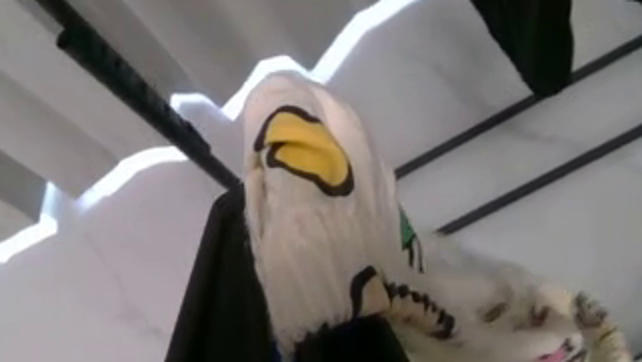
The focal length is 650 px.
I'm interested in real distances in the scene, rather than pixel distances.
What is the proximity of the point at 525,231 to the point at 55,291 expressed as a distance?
0.949 meters

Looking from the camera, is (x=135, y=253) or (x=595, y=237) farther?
(x=135, y=253)

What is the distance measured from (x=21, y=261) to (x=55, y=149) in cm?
31.7

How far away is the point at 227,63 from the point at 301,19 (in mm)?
172

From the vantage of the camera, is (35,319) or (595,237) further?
(35,319)

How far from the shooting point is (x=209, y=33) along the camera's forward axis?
1.257 m

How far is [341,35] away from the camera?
1358 mm

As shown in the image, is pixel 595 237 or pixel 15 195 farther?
pixel 15 195

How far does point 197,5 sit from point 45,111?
35.7 cm

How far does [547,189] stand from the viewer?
1136mm

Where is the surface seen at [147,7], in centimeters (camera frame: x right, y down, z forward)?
(-31.6, -31.5, 115.0)

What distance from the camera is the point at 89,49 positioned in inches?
23.02

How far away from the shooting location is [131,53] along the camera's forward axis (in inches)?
47.78

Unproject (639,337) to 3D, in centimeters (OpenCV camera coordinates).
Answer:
(45.0, 22.7, 100.5)

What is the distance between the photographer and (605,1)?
1.241m

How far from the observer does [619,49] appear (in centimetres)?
119.9

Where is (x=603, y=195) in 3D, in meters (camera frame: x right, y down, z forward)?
(0.436, 0.025, 1.109)

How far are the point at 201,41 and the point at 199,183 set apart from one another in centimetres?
28.9

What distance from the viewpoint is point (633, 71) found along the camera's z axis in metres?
1.180

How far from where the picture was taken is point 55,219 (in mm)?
1406

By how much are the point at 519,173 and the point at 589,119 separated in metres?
0.141
